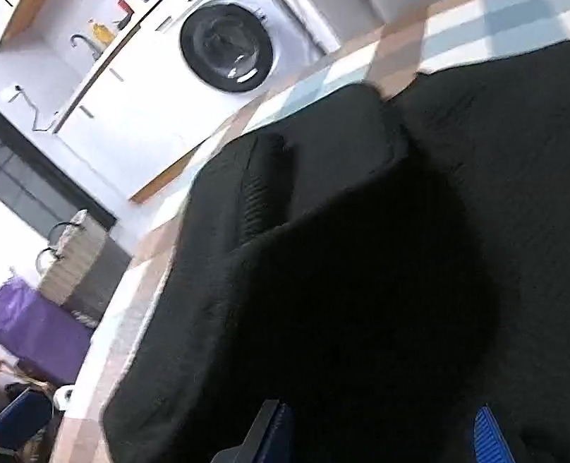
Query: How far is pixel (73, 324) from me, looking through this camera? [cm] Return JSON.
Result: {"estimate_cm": 173.1}
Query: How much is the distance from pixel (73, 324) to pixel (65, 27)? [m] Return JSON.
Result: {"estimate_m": 2.677}
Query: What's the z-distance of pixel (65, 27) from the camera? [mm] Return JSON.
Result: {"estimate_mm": 3073}
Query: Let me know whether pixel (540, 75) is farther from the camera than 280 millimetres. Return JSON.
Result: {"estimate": false}
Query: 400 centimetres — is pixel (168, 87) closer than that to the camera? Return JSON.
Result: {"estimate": true}
